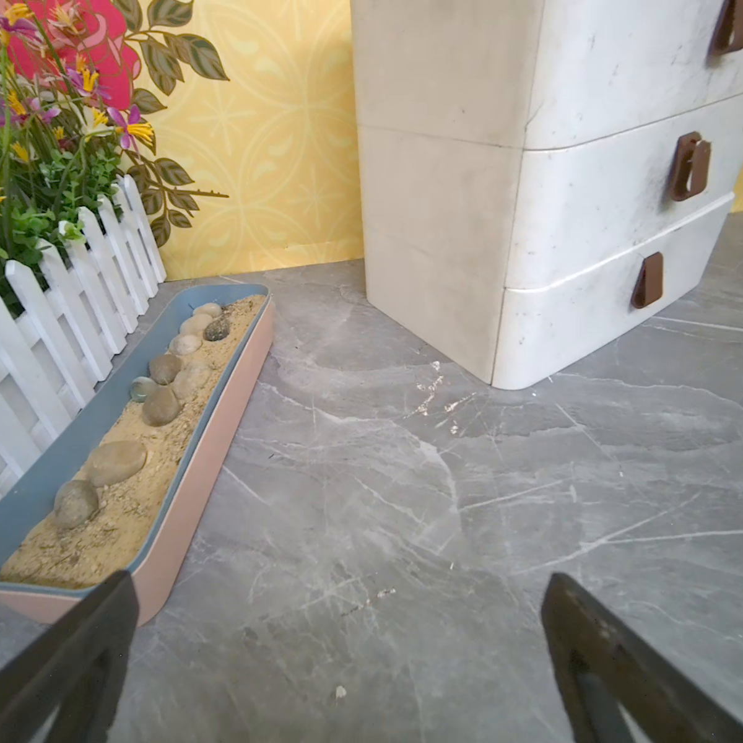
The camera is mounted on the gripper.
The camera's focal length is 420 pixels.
Operator: Where along the depth axis is the brown handle at pixel [690, 168], counting from the camera? Roughly is fine.
Robot: About 27 cm.
Operator: Checking alignment with the bottom drawer at pixel [562, 318]: does the arm go left or right?
Robot: Right.
Operator: Identify whether the brown handle at pixel [690, 168] is left or right of the gripper in the image.
Robot: Right.
Operator: Need the left-right offset of the white top drawer at pixel [628, 68] wrt the fingertips. Roughly is fine.
Robot: Right by 15 cm.
